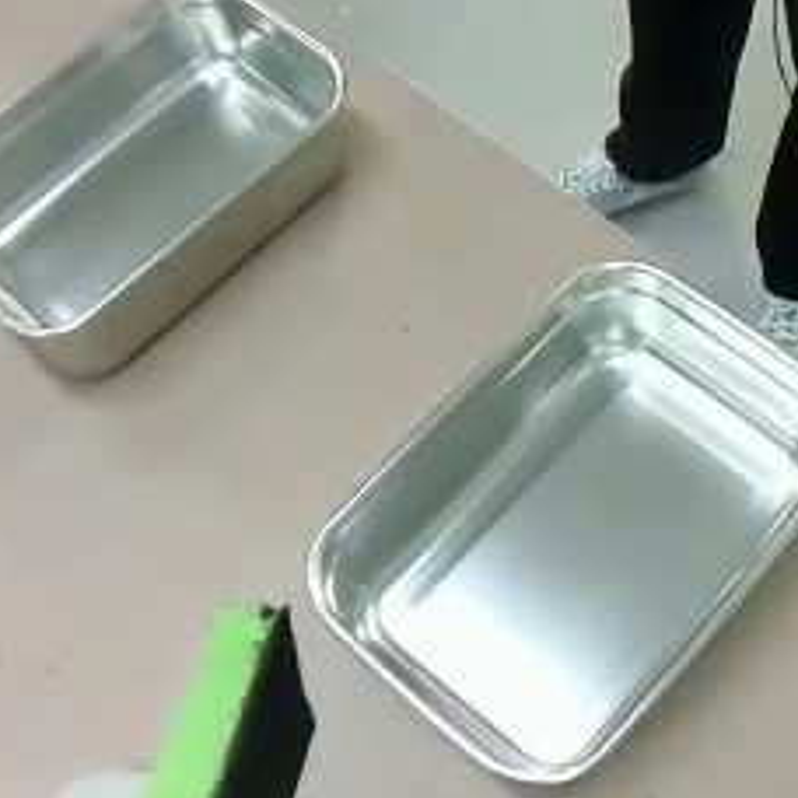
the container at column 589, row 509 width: 13.0 cm
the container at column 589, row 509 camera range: 49.0 cm
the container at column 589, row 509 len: 18.5 cm
